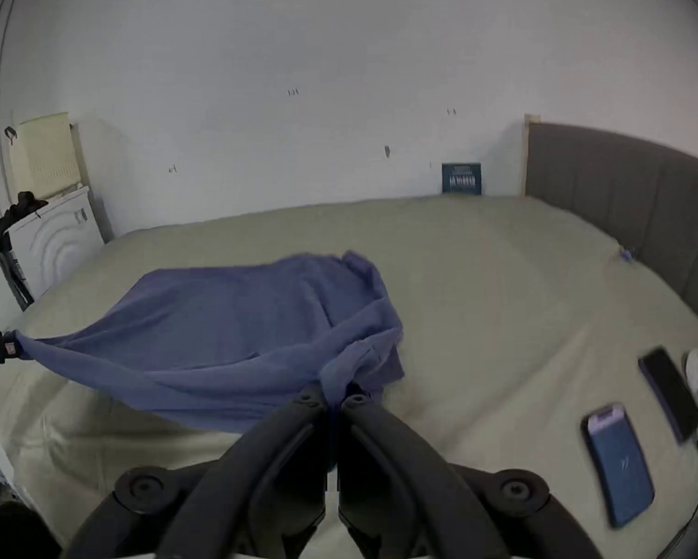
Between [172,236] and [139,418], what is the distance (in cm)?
87.0

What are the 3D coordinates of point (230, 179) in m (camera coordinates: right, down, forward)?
(-0.513, -0.430, 1.008)

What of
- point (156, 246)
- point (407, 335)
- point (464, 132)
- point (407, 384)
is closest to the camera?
point (407, 384)

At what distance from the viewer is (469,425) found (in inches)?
9.00

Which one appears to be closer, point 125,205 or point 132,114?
point 132,114

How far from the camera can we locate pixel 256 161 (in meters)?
0.968

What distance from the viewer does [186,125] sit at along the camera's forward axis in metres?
0.869

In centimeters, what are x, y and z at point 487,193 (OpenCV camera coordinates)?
(60.9, -36.7, 100.4)

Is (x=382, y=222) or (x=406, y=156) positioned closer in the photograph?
(x=382, y=222)

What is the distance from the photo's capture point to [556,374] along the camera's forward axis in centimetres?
24.7

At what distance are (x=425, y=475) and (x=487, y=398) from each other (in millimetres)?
254

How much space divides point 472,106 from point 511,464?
1.125 meters

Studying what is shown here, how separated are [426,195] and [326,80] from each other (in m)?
0.591

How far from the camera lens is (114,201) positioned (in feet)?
3.432

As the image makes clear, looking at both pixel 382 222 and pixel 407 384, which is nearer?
pixel 407 384

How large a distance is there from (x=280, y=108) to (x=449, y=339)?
3.255 ft

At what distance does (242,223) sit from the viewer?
892 millimetres

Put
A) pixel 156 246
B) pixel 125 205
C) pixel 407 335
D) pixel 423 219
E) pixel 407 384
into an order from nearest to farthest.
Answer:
pixel 407 384, pixel 407 335, pixel 423 219, pixel 156 246, pixel 125 205

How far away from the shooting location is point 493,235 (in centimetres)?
57.7

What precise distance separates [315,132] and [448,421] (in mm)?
1010

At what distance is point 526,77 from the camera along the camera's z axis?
717 millimetres

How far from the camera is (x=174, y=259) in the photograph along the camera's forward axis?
26.13 inches

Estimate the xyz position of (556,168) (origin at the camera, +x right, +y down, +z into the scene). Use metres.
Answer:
(0.704, -0.359, 0.650)
